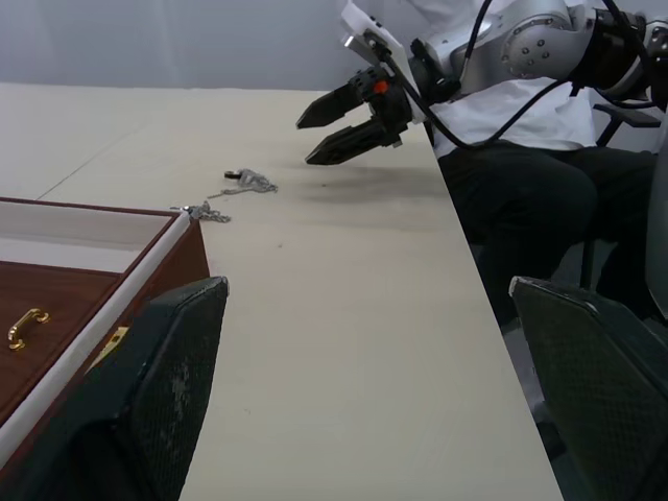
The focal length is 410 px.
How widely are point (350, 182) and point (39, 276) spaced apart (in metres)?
0.288

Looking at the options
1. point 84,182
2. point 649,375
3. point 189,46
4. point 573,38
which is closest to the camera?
point 649,375

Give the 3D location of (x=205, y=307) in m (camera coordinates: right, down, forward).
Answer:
(-0.026, 0.012, 0.085)

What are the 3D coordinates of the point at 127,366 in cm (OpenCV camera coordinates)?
(-3.0, 1.7, 6.1)

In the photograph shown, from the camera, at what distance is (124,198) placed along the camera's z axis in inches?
15.69

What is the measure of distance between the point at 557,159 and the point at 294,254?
0.808m

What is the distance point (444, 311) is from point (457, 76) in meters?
0.216

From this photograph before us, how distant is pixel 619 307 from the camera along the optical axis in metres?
0.074

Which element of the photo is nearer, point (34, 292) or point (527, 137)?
point (34, 292)

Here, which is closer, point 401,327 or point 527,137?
point 401,327

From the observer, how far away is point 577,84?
1.176 ft

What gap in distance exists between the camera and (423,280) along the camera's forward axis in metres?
0.296

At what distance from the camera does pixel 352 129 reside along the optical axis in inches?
15.14

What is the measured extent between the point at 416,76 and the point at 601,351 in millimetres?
342

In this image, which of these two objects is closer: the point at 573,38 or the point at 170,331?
the point at 170,331

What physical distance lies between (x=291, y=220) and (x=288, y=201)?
0.112ft

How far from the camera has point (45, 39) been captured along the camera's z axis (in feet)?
2.889

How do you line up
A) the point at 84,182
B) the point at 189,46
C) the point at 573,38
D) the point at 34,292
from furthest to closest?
the point at 189,46 → the point at 84,182 → the point at 573,38 → the point at 34,292

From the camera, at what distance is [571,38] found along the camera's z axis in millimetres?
330

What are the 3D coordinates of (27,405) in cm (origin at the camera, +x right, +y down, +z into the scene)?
(-10.9, 5.6, 14.6)

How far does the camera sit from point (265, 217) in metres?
0.369

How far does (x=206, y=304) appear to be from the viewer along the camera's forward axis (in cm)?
8.6

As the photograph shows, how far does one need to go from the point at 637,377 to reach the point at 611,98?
38.3cm
